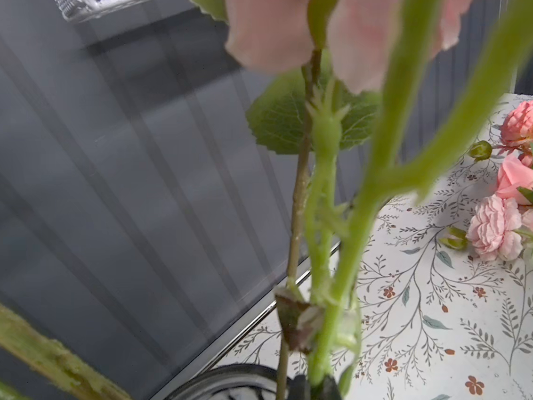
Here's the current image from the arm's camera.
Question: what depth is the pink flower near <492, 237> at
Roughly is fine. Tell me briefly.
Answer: Roughly 14 inches.

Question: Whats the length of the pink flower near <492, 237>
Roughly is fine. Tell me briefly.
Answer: Estimated 3 inches.

